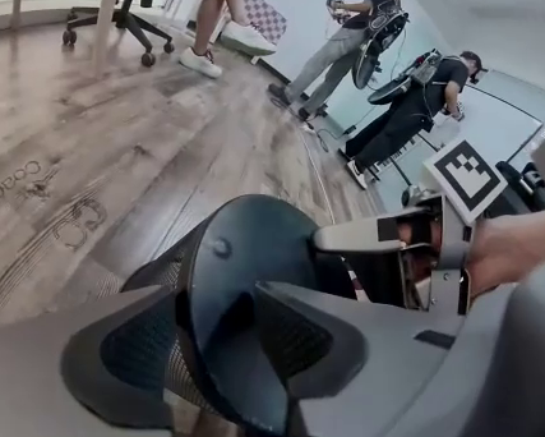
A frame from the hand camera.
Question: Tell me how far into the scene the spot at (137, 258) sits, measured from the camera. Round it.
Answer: 29cm.

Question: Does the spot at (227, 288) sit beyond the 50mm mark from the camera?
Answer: Yes.

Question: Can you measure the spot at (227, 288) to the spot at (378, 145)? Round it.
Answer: 209cm.

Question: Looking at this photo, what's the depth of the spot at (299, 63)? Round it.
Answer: 247cm.

